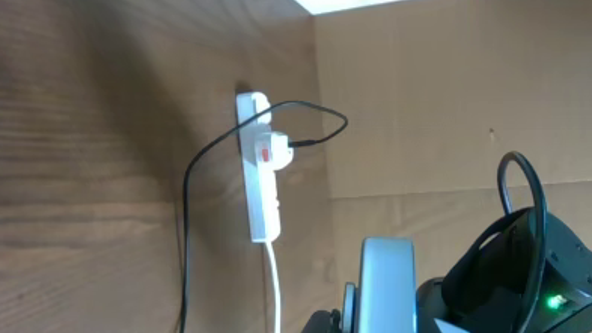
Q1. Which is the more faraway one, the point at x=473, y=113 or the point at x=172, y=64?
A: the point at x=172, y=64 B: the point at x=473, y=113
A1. B

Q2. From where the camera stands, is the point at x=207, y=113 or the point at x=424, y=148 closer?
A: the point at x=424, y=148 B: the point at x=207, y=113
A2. B

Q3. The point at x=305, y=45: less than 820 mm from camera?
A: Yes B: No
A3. B

